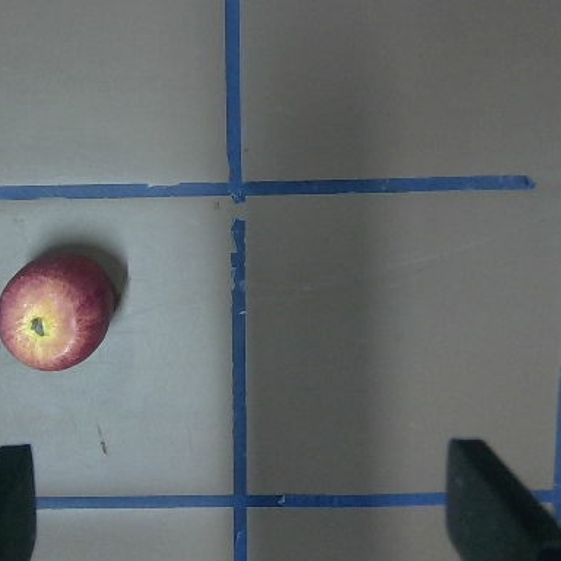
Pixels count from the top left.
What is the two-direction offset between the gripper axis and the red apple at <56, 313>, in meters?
left 0.096 m; down 0.037 m
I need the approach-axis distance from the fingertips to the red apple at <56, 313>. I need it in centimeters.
27.0 cm
